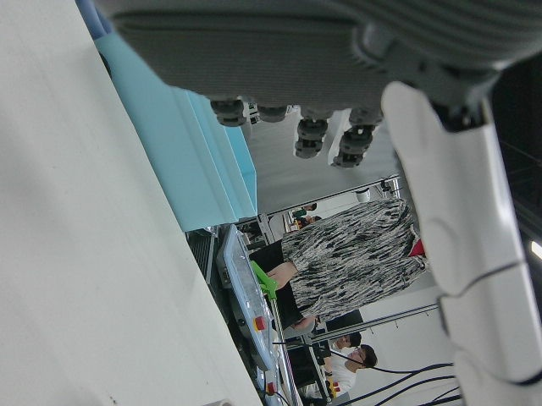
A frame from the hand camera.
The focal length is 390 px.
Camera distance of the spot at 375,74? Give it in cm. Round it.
9 cm.

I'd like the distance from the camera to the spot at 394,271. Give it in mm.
1657 mm.

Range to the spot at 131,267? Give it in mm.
426 mm.

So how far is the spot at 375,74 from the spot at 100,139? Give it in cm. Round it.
41 cm.

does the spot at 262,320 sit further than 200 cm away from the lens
No.

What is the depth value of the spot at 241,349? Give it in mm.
804 mm.

